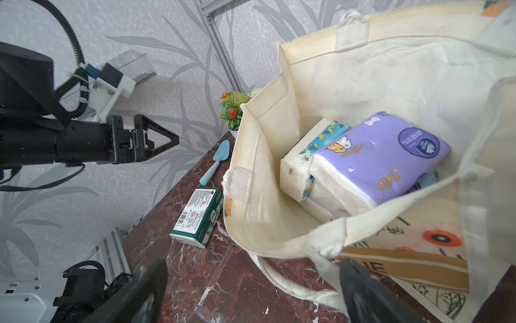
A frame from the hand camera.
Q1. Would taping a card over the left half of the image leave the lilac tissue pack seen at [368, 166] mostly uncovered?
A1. yes

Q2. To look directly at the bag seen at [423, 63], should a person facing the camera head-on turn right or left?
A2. left

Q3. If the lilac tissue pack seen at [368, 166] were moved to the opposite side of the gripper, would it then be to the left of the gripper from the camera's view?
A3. yes

